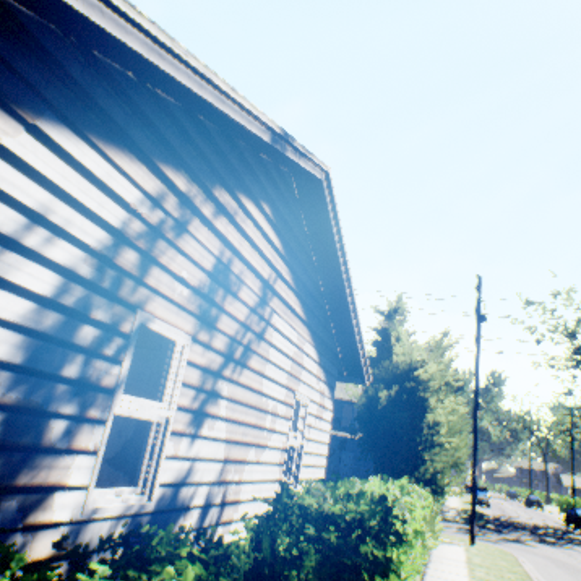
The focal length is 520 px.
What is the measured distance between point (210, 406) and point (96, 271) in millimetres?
2550

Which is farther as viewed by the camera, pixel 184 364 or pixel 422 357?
pixel 422 357

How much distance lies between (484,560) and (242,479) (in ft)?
51.8

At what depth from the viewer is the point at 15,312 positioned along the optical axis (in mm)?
3247

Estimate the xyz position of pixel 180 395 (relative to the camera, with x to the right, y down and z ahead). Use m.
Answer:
(-1.10, 1.02, 5.31)

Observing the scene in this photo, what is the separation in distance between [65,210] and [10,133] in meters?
0.64

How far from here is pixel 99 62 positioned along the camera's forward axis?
12.2 feet

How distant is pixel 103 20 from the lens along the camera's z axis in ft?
9.72

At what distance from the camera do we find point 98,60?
3698mm

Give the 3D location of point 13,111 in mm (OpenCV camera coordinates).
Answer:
(-1678, -1096, 3058)

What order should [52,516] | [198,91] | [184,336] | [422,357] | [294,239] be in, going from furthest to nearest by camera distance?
[422,357]
[294,239]
[184,336]
[198,91]
[52,516]

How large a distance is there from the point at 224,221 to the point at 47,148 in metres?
2.72

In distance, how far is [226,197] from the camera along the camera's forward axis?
5916 mm

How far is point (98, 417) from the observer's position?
411cm

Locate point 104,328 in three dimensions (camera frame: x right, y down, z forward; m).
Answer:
(-1.45, 0.28, 4.08)

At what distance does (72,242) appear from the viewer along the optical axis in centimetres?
365

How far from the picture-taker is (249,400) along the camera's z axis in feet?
23.2

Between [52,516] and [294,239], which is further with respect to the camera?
[294,239]

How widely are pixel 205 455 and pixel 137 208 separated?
9.83ft

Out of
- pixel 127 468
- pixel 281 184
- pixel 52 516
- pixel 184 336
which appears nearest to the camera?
pixel 52 516

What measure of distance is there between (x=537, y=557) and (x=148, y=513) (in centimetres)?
2369

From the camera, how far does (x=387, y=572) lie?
16.1 ft

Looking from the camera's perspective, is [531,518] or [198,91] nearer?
[198,91]
